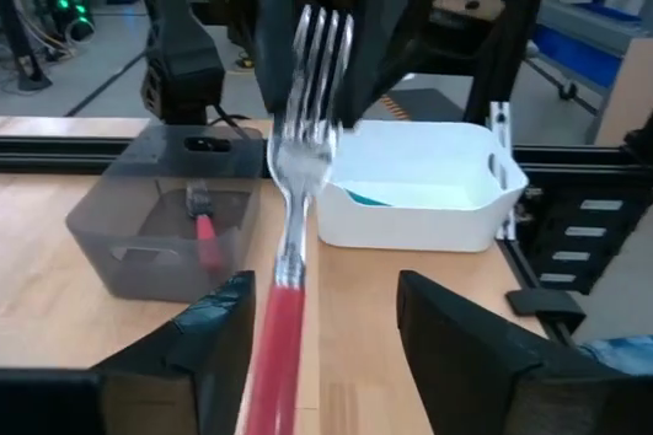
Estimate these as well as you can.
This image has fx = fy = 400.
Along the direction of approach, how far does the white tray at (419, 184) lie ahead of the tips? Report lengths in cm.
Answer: 37.8 cm
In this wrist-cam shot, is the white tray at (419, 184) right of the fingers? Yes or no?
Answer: Yes
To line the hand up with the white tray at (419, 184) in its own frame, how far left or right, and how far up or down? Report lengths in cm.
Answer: 15.1 cm to the right, 6.5 cm down
